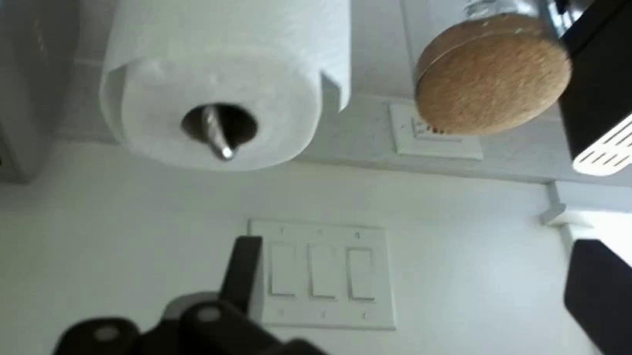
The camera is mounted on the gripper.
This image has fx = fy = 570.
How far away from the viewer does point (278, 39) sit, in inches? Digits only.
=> 8.6
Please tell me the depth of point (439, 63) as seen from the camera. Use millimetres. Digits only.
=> 417
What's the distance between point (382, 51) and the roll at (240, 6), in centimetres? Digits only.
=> 46.1
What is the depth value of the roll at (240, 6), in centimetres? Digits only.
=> 21.8
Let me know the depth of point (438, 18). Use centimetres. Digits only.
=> 43.9
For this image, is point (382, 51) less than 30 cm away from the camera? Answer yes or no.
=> No
